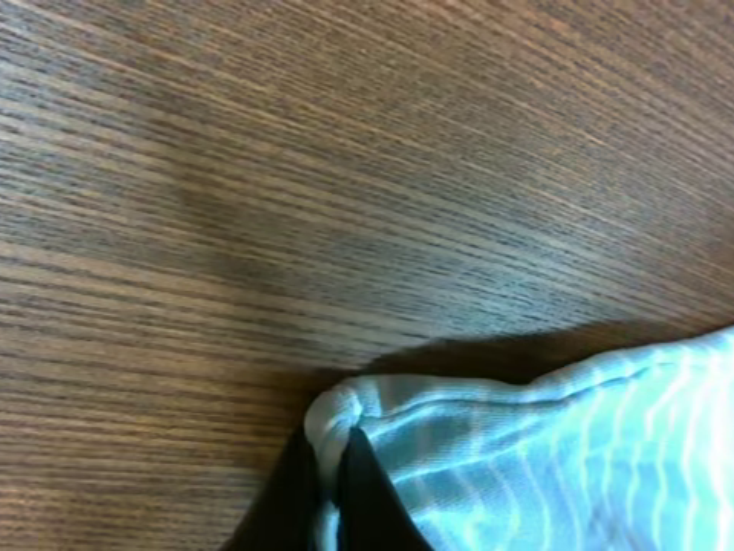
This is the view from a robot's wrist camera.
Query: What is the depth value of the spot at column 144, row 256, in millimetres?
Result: roughly 81 millimetres
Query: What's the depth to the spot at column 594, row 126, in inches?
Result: roughly 4 inches
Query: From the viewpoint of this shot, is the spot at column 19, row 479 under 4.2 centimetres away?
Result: no
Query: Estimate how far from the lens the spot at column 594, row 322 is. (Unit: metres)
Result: roughly 0.13 metres
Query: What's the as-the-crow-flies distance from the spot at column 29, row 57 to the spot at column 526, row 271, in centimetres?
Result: roughly 10 centimetres
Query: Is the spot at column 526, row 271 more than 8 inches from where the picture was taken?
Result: no
